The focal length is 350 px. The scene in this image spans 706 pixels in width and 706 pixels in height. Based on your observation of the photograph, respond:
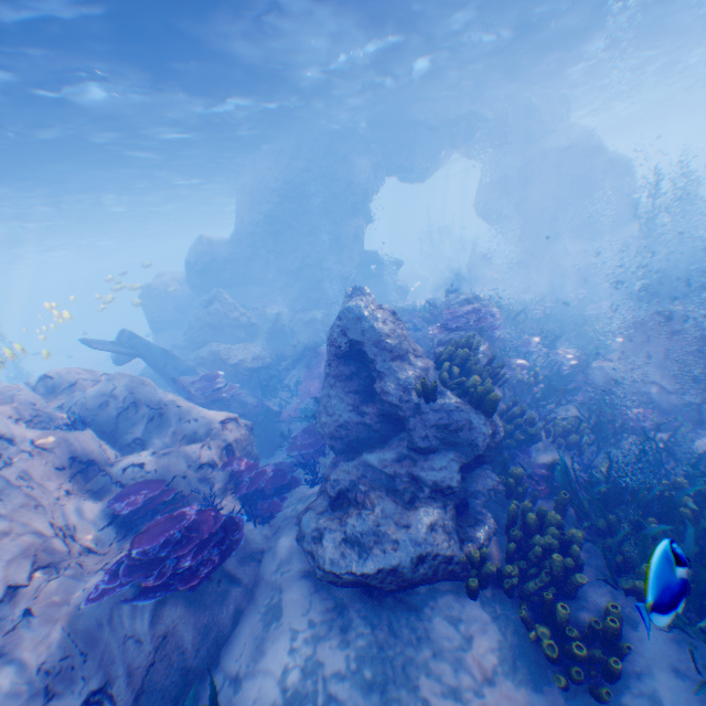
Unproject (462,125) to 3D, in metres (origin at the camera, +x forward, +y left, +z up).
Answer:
(21.42, -6.66, 13.82)

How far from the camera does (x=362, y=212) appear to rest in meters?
25.0

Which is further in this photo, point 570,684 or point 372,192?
point 372,192

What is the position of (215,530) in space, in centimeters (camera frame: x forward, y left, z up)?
(597, 232, -299)

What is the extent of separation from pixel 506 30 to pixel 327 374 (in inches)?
636

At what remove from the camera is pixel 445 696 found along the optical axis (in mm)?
4176

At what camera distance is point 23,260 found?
4406cm

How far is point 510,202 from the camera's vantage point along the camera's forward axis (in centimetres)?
2612

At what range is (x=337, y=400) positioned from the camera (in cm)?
834

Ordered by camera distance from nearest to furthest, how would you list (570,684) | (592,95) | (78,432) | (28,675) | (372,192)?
(570,684) < (28,675) < (78,432) < (372,192) < (592,95)

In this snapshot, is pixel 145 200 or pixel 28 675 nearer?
pixel 28 675

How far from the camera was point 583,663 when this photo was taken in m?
4.29

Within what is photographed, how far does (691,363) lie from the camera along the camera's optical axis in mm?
9125

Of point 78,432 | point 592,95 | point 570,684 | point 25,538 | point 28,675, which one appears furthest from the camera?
point 592,95

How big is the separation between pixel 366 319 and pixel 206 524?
16.5 ft

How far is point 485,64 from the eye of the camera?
17.1 metres

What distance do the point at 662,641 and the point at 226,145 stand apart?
80.8 feet

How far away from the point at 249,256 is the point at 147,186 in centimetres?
925

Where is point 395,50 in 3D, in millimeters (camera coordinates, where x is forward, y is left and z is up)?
(13977, -1682, 11989)

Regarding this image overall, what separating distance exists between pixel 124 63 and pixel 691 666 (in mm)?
18416

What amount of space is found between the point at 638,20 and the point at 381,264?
17.0 m

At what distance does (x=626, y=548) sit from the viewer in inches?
195

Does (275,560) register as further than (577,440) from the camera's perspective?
No
